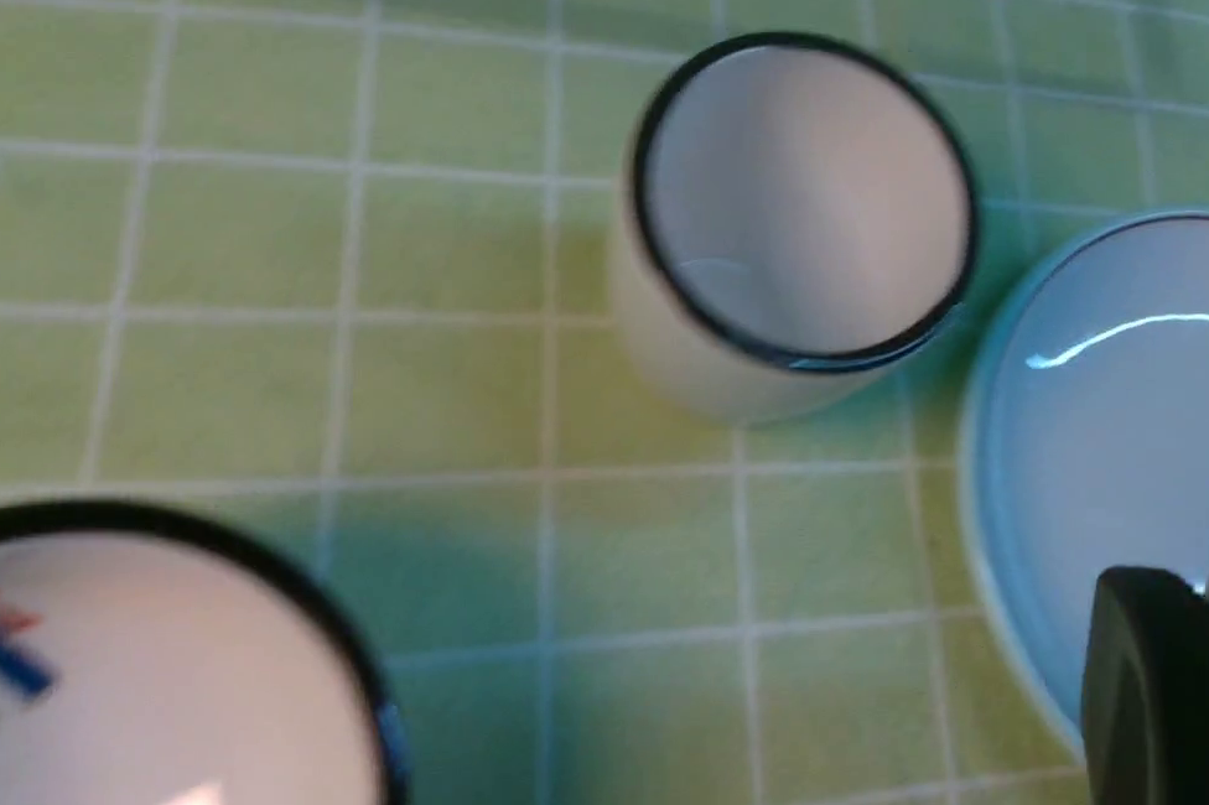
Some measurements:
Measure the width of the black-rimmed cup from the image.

Approximately 2.8 in

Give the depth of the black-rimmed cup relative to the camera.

Approximately 10.1 in

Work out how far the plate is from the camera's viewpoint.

Approximately 12.4 in

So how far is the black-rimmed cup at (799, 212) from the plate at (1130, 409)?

Approximately 4.7 in

